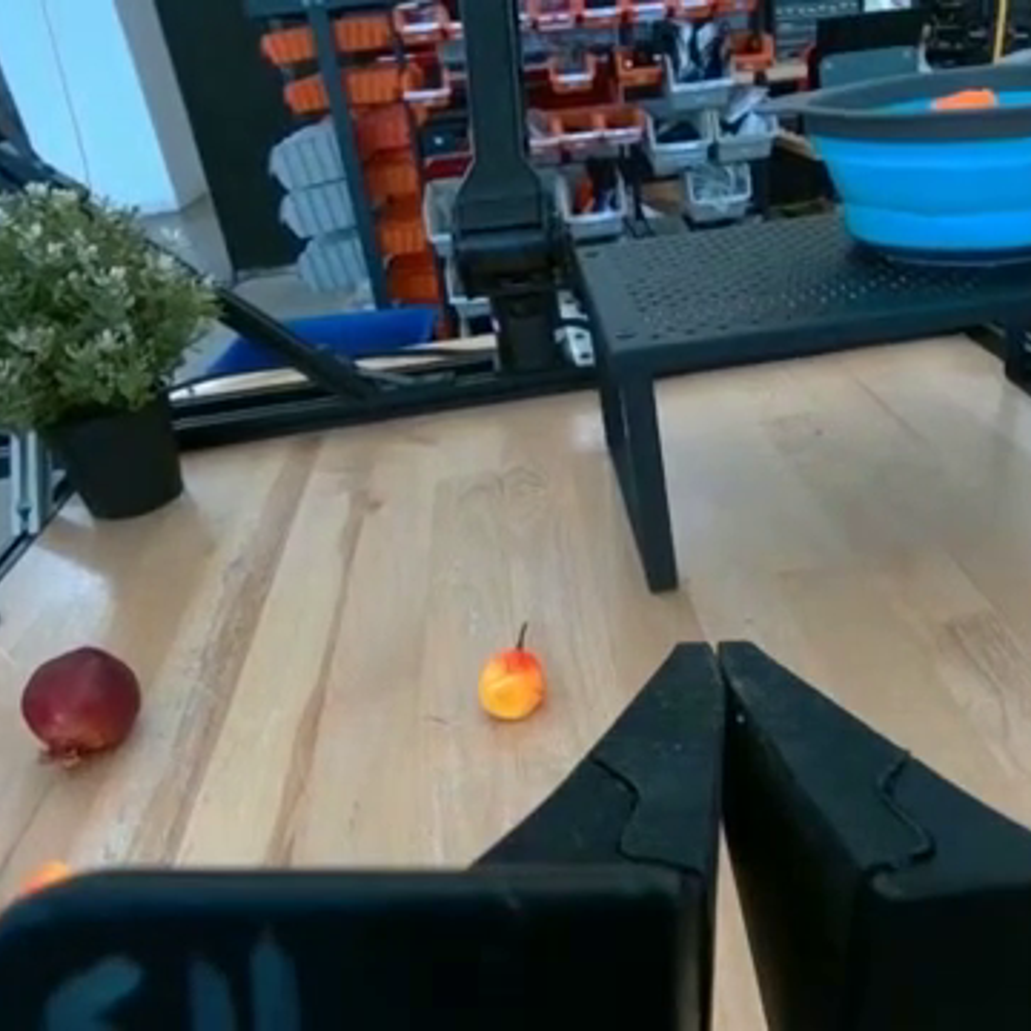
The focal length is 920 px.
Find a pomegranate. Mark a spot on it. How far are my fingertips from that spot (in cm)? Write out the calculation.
Where the fingertips would meet: pixel (709, 674), depth ≈ 10.9 cm
Pomegranate: pixel (84, 685), depth ≈ 41.2 cm
Ahead = object depth - fingertip depth = 41.2 - 10.9 = 30.3 cm
Right of the fingertips ≈ -25.2 cm
Down from the fingertips ≈ 5.7 cm
Total distance = √(ahead² + right² + down²) = √(30.3² + (-25.2)² + 5.7²) = 39.8 cm
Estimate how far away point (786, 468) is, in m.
0.605
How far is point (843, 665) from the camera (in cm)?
42.4
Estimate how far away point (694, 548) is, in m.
0.528
